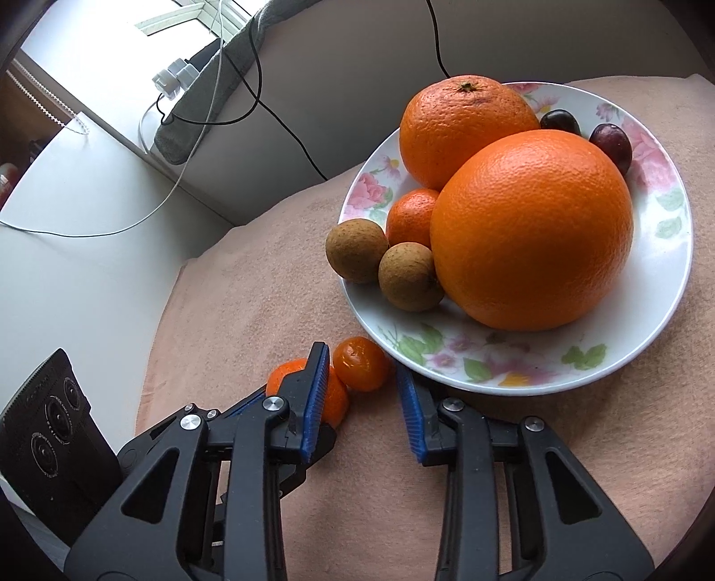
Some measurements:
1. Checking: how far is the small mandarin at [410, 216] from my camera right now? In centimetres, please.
10.9cm.
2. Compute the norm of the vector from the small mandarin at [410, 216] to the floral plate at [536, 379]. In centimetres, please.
7.7cm.
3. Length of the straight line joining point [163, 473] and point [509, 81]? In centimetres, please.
42.4cm.
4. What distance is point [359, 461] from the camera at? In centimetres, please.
11.1cm.
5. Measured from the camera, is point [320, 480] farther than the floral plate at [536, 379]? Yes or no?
Yes.
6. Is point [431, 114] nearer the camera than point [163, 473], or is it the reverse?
Point [163, 473].
